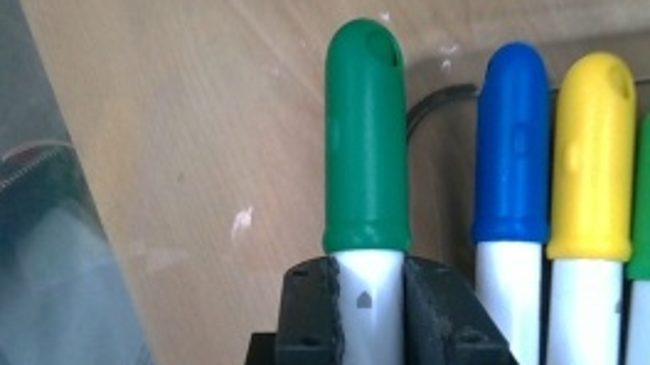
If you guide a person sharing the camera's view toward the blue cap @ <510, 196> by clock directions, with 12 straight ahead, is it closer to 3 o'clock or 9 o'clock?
3 o'clock
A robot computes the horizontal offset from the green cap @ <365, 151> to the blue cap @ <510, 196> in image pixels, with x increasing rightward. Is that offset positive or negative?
positive
